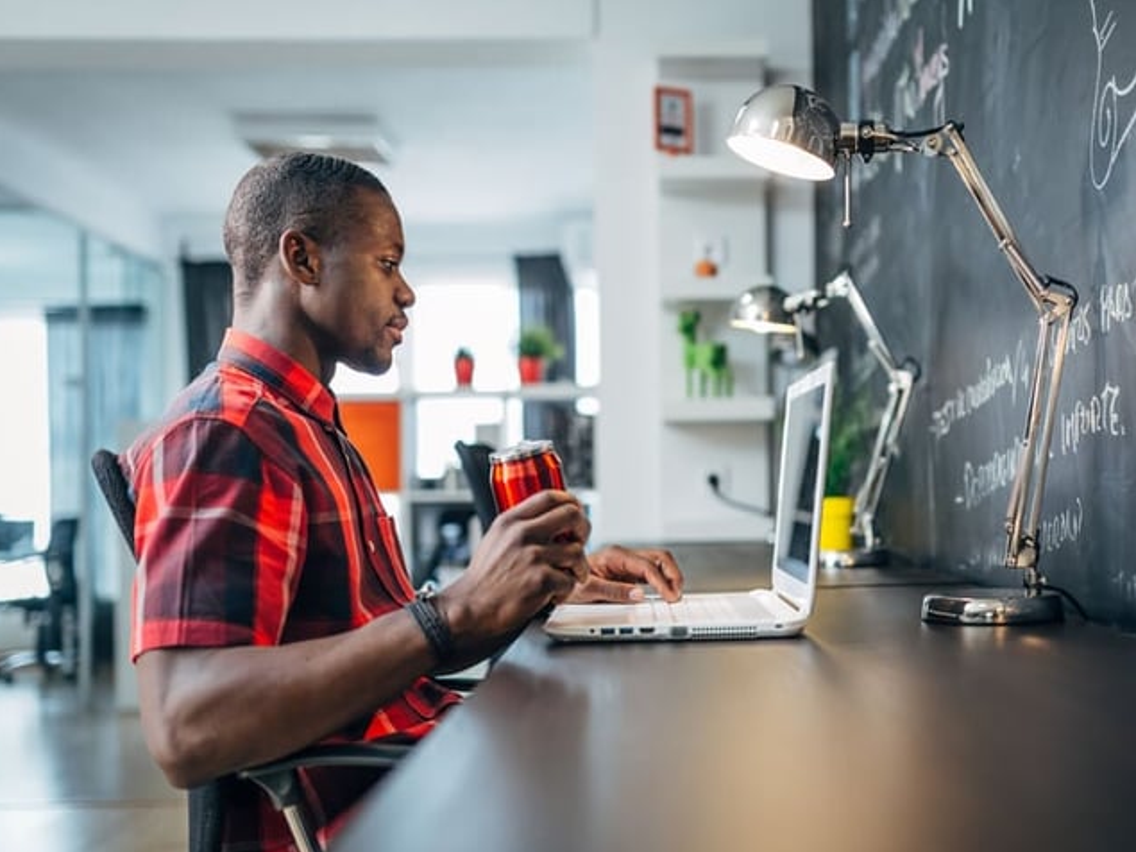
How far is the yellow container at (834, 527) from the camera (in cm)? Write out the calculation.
Edge pixels: (837, 495), (835, 552)
Actual span ≈ 10.9 cm
Span in the image = √((837 − 835)² + (552 − 495)²) = 57 px
Focal length ≈ 1150 px
Depth = focal length × actual span ÷ span in the image = 1150 × 10.9 ÷ 57 = 219.9 cm
